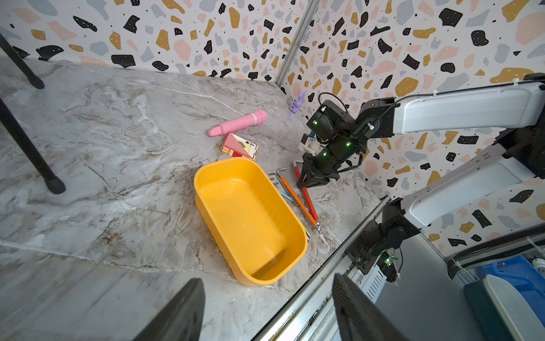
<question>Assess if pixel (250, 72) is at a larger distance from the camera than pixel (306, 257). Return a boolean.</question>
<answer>true</answer>
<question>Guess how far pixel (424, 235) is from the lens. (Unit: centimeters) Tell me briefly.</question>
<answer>72.3 cm or so.</answer>
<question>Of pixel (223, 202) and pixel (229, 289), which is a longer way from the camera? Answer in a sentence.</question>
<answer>That would be pixel (223, 202).</answer>
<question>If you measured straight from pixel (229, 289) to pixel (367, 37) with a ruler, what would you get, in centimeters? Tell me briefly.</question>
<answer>~85.4 cm</answer>
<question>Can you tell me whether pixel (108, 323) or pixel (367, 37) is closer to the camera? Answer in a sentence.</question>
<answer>The nearer one is pixel (108, 323).</answer>
